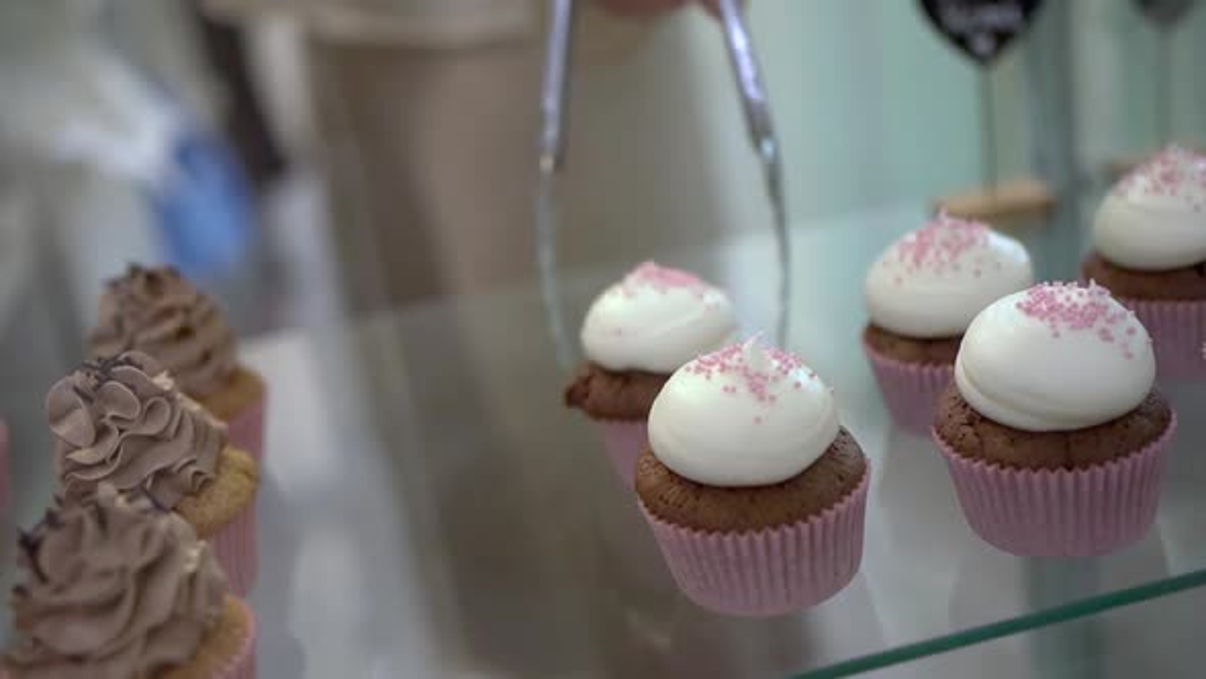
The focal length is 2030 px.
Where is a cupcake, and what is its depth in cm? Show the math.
Position in the image: (1055, 424)
Edge pixels: (1051, 285), (1061, 555)
Span in the image = √((1061 − 1051)² + (555 − 285)²) = 270 px
Actual span ≈ 7.8 cm
Depth = focal length × actual span ÷ span in the image = 2030 × 7.8 ÷ 270 = 58.6 cm
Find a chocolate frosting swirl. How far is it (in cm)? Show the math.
Position in the image: (131, 430)
Edge pixels: (48, 401), (215, 461)
Span in the image = √((215 − 48)² + (461 − 401)²) = 177 px
Actual span ≈ 5.5 cm
Depth = focal length × actual span ÷ span in the image = 2030 × 5.5 ÷ 177 = 63.1 cm
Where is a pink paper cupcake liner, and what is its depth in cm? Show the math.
Position in the image: (1061, 502)
Edge pixels: (961, 504), (1157, 498)
Span in the image = √((1157 − 961)² + (504 − 498)²) = 196 px
Actual span ≈ 5.7 cm
Depth = focal length × actual span ÷ span in the image = 2030 × 5.7 ÷ 196 = 59.0 cm
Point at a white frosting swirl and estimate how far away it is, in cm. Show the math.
Position in the image: (1055, 358)
Edge pixels: (955, 365), (1151, 354)
Span in the image = √((1151 − 955)² + (365 − 354)²) = 196 px
Actual span ≈ 5.6 cm
Depth = focal length × actual span ÷ span in the image = 2030 × 5.6 ÷ 196 = 58.0 cm
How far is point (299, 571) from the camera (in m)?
0.664
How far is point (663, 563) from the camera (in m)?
0.622
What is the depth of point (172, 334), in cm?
72.1
